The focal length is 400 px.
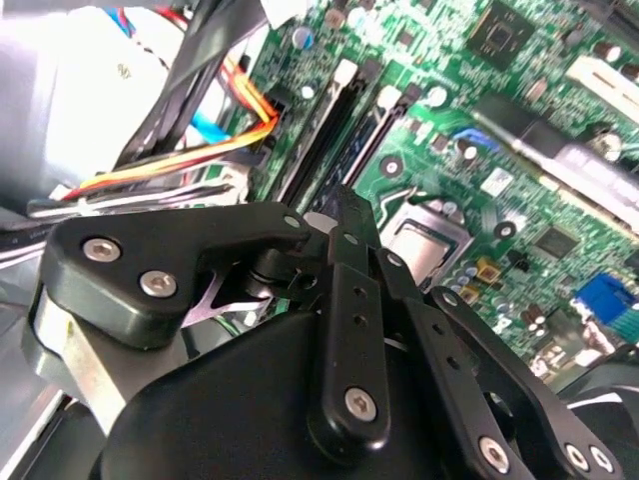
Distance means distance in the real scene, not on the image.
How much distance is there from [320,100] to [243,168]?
1.81 inches

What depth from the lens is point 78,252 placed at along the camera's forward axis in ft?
0.233

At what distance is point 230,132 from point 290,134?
0.029 m

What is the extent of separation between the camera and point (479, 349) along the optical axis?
0.356 feet

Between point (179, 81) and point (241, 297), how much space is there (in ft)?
0.214

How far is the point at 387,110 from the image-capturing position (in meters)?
0.160

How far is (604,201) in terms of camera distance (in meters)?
0.128

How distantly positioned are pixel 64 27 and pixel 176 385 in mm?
199

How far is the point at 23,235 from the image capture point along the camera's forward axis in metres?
0.152

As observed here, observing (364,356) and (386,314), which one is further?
(386,314)

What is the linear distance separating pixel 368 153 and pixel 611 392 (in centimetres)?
16.5

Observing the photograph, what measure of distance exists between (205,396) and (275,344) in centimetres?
1.9

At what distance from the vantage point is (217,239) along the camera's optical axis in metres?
0.094

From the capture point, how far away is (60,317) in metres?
0.074

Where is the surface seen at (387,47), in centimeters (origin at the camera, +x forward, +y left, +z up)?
(16.9, -3.0, 8.1)

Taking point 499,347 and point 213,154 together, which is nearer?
point 499,347

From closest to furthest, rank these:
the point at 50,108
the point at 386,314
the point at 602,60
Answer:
the point at 386,314, the point at 602,60, the point at 50,108

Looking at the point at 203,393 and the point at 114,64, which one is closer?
the point at 203,393

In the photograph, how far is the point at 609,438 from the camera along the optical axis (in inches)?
7.13

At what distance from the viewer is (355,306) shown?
0.089 metres

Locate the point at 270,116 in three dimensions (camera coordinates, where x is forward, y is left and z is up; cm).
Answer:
(15.9, 1.9, 4.8)

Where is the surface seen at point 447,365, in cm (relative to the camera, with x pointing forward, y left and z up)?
(8.5, -2.8, -2.8)

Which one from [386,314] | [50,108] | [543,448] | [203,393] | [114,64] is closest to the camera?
[203,393]
